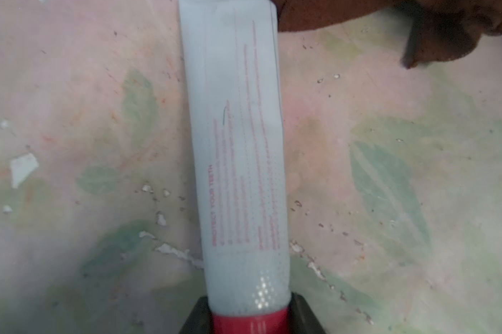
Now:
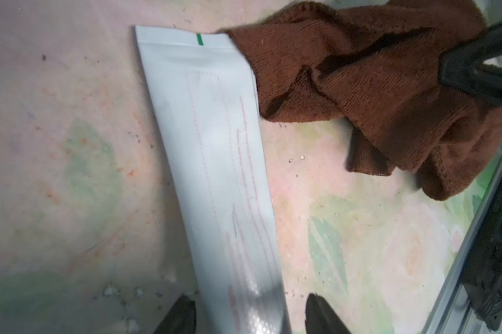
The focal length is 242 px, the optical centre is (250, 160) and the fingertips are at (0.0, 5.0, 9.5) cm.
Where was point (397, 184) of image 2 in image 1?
out of view
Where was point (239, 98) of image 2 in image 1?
[251, 21]
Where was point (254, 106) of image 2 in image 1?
[269, 27]
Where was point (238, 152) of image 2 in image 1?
[244, 63]
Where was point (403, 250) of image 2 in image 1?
out of view
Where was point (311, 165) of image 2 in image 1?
[351, 84]
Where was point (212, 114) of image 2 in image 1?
[222, 34]
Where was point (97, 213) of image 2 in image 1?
[139, 129]
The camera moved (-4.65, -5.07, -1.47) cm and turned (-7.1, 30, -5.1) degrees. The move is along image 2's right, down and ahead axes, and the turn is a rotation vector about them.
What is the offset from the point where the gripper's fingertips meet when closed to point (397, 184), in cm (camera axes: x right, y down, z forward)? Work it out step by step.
Match in image 1: out of view, so can't triangulate
Depth by eye ~ 17.7 cm
Right of the camera ~ 10.8 cm
Down from the camera ~ 1.6 cm
Offset = (right, down, depth) - fingertips = (10.8, 1.6, 17.7) - (0.0, 5.0, 9.5) = (10.8, -3.4, 8.2) cm
Between the fingers? no
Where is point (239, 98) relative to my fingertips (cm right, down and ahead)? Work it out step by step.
Match in image 1: (251, 21)
Lens distortion: small
Corrected for the turn = (251, 21) rotated by (7.1, -30, 5.1) degrees = (123, -53)
Parallax in y = -53 - 98 = -151 px
Pixels from centre = -53 - 160 = -213 px
Depth = (focal length * move down - pixels from centre * move ahead) / parallax = (242 * (-5.07) - (-213) * (-1.47)) / (-151) = (-1226.94 - 313.11) / (-151) = -1540.05 / (-151) = 10.2 cm
Right of the camera = (x - centre x) * depth / focal length = (239 - 250) * 10.2 / 242 = -0.5 cm
Down from the camera = (y - centre y) * depth / focal length = (98 - 160) * 10.2 / 242 = -2.6 cm
Offset = (right, down, depth) - fingertips = (-0.5, -2.6, 10.2) - (0.0, 5.0, 9.5) = (-0.5, -7.6, 0.7) cm
Between the fingers? no
